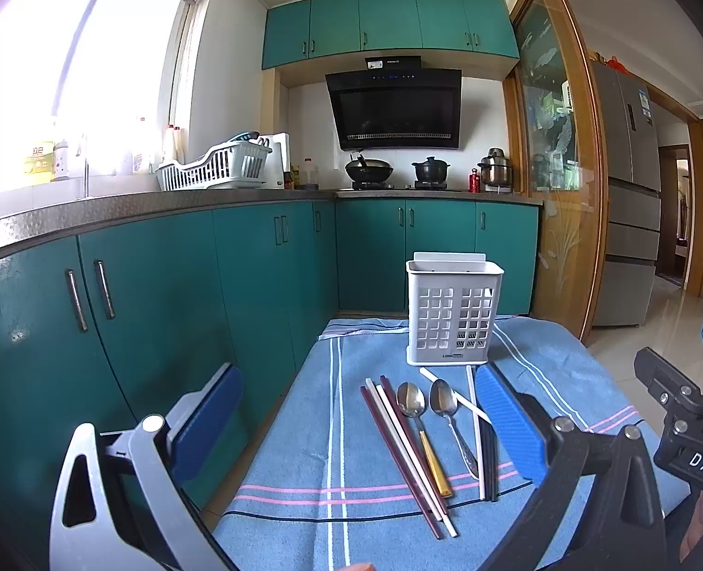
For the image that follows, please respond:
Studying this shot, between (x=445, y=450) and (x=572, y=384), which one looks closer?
(x=445, y=450)

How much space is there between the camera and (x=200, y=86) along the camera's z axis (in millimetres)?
1044

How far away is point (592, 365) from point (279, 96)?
221.6 cm

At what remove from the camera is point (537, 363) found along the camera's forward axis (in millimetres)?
391

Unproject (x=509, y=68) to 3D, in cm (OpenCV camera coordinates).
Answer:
(113.4, -157.6, 136.6)

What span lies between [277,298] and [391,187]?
131.7 cm

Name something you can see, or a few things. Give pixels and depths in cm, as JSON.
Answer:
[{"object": "blue striped cloth", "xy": [312, 452], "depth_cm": 27.4}, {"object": "white slotted utensil holder", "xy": [454, 311], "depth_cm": 39.8}]

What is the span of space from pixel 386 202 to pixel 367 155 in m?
0.642

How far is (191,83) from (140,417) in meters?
1.445

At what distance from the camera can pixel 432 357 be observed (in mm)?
429

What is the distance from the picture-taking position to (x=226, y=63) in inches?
46.00

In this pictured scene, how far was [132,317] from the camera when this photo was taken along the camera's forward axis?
0.399m

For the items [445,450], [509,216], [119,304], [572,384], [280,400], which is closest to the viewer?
[445,450]

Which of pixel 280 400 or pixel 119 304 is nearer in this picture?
pixel 119 304

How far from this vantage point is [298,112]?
1.980m

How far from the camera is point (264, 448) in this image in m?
0.277

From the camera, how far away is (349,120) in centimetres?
179.9

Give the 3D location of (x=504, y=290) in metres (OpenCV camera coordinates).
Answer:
(0.967, 0.032, 1.615)
